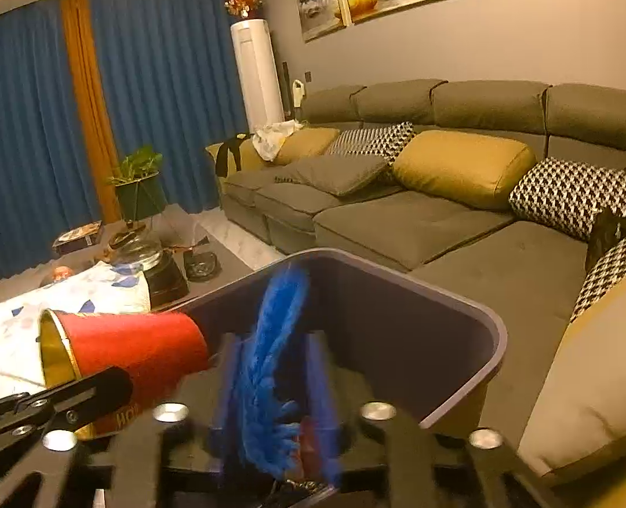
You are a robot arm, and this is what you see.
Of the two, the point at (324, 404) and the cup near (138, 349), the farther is the cup near (138, 349).
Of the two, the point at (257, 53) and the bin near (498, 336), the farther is the point at (257, 53).
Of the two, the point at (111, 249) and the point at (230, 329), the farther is the point at (111, 249).
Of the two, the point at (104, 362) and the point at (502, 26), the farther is the point at (502, 26).
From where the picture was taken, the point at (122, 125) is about 264.6cm away.
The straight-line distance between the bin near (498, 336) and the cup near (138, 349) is 18.3cm.
